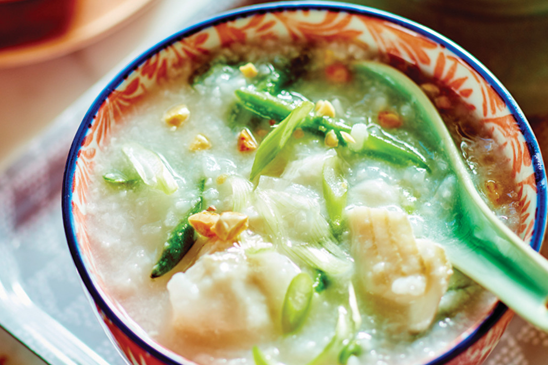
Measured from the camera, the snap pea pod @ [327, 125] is 12.7 in away.
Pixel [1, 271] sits 14.2 in from the camera.
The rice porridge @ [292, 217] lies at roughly 11.9 in from the camera.
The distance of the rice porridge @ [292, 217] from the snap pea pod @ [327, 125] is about 1.4 in.
